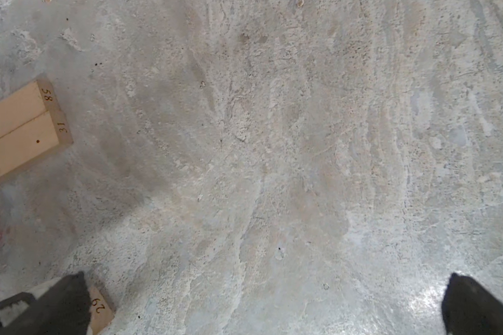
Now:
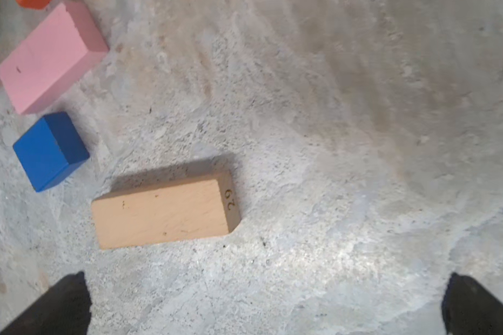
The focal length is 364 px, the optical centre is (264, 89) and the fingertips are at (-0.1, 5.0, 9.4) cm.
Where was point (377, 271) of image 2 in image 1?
[208, 293]
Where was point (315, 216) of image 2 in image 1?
[162, 278]
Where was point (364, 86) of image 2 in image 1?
[160, 182]
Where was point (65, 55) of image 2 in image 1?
out of view
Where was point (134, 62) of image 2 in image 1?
[20, 235]
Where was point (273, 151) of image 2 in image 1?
[124, 248]
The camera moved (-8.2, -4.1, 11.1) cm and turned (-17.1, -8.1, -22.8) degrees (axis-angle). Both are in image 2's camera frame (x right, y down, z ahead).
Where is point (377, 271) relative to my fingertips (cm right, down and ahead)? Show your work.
Match in image 1: (208, 293)
Lens distortion: small
Without the rotation = (208, 293) rotated by (17.1, 8.1, 22.8) degrees = (216, 145)
Disparity in x = 216 - 377 = -161 px
Pixels from centre = 216 - 264 = -48 px
Depth = (focal length × move right - pixels from centre × move ahead) / disparity = (364 × (-8.2) - (-48) × 11.1) / (-161) = (-2984.8 - (-532.8)) / (-161) = -2452 / (-161) = 15.2 cm
Right of the camera ≈ 4.8 cm
Down from the camera ≈ 7.1 cm
From the fingertips = (right, down, depth) - fingertips = (4.8, 7.1, 15.2) - (-0.1, 5.0, 9.4) = (4.9, 2.1, 5.8) cm
Between the fingers? no
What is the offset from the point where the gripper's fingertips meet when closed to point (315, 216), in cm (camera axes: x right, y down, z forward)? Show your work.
Match in image 1: (162, 278)
Lens distortion: small
Without the rotation = (162, 278) rotated by (17.1, 8.1, 22.8) degrees = (184, 117)
Disparity in x = 184 - 315 = -131 px
Pixels from centre = 184 - 264 = -80 px
Depth = (focal length × move right - pixels from centre × move ahead) / disparity = (364 × (-8.2) - (-80) × 11.1) / (-131) = (-2984.8 - (-888)) / (-131) = -2096.8 / (-131) = 16.0 cm
Right of the camera ≈ 2.3 cm
Down from the camera ≈ 5.2 cm
From the fingertips = (right, down, depth) - fingertips = (2.3, 5.2, 16.0) - (-0.1, 5.0, 9.4) = (2.4, 0.2, 6.6) cm
Between the fingers? no
